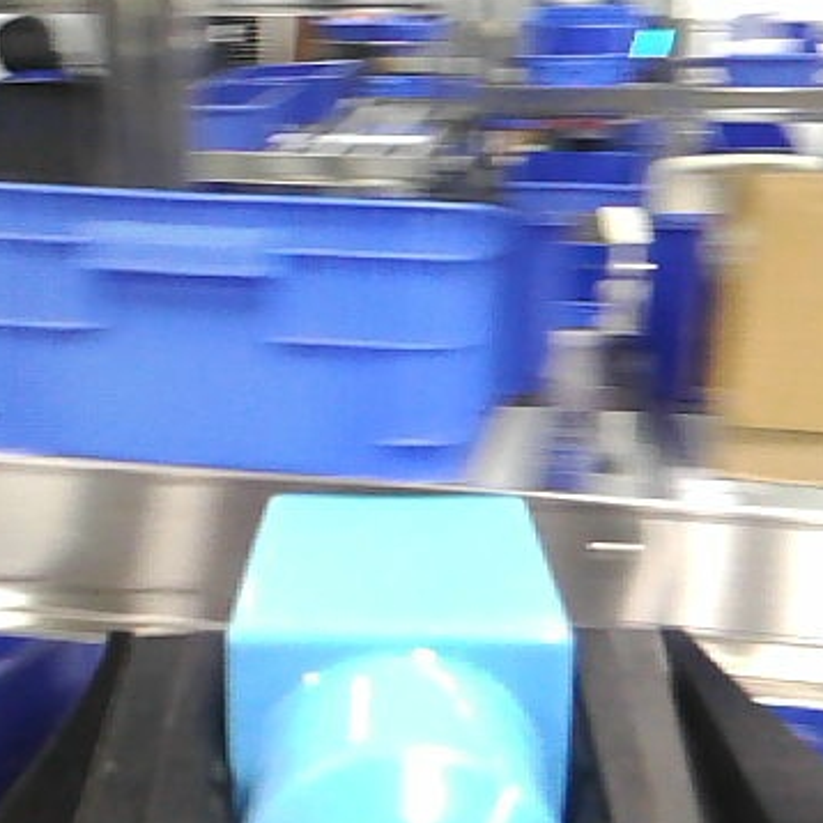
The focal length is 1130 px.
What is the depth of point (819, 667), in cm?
60.1
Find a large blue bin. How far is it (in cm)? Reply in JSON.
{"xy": [237, 332], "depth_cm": 63.5}
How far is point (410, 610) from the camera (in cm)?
10.2
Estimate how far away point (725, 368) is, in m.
0.706
